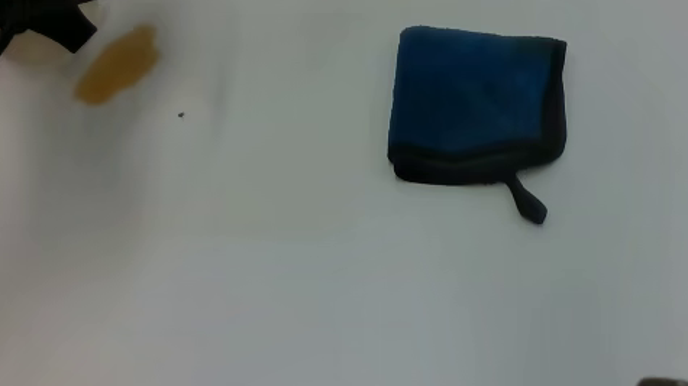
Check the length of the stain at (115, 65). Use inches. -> It comes to about 2.6 in.
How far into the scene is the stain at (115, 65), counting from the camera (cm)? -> Looks like 62.9 cm.
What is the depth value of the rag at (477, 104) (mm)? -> It's about 582 mm away.
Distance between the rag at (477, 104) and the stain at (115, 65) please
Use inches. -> Straight line: 10.2 in.
